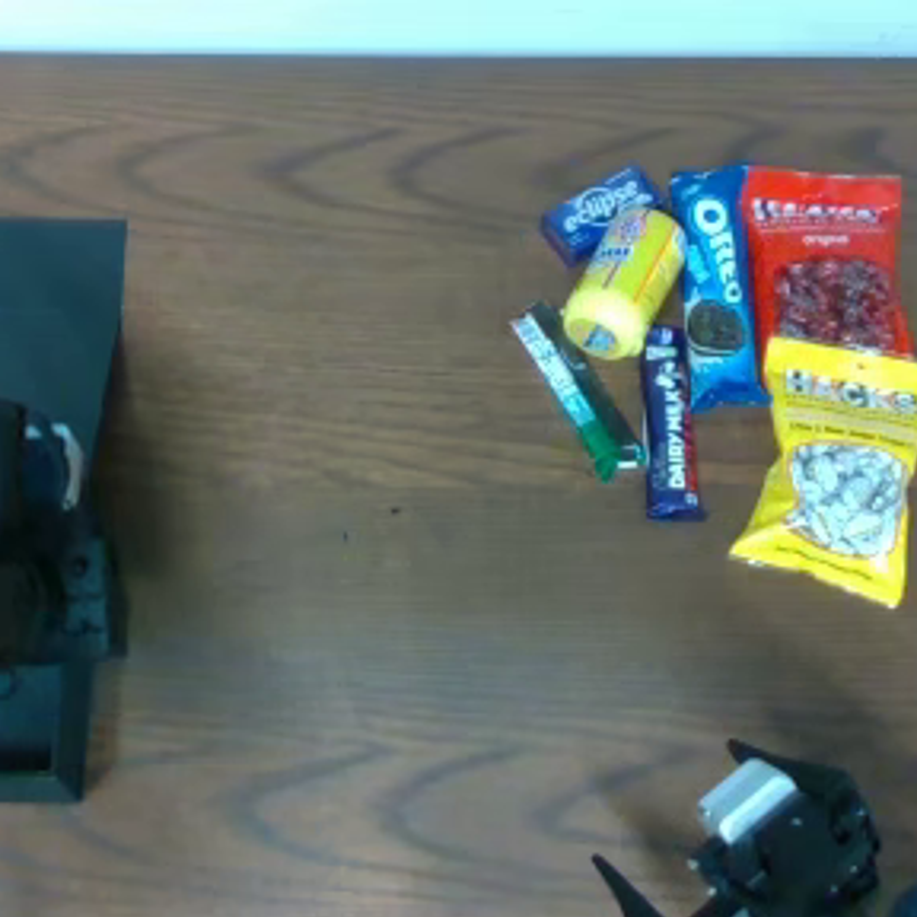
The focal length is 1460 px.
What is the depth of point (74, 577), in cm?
76.9
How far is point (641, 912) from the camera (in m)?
0.723
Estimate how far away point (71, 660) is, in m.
0.768
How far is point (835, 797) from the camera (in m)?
0.720
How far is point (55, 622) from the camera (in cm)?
76.0
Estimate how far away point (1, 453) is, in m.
0.682
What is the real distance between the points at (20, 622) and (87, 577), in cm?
6.0
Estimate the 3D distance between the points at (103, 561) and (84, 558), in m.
0.011
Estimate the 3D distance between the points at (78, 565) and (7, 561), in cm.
5.2
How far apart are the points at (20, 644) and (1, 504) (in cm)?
8.2
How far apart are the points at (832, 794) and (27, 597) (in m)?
0.411
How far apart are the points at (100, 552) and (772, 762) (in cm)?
36.9
